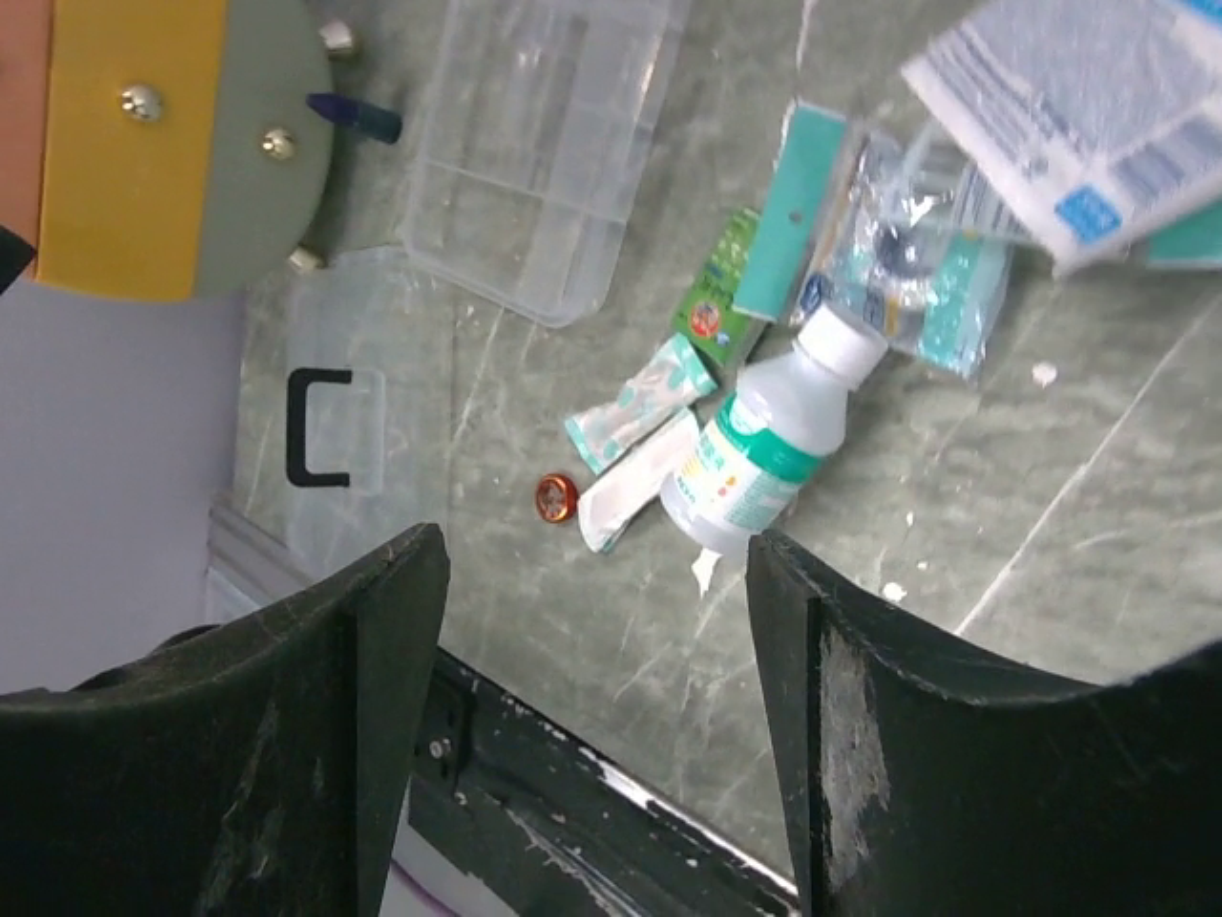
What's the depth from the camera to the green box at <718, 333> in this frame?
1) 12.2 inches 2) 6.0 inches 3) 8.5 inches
1
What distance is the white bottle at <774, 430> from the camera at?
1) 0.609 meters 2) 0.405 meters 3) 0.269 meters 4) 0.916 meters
3
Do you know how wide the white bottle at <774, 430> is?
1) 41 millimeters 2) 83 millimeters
1
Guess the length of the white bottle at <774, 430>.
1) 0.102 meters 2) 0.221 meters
1
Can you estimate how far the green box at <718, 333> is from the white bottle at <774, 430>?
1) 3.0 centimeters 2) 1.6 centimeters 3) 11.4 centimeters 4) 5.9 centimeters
4
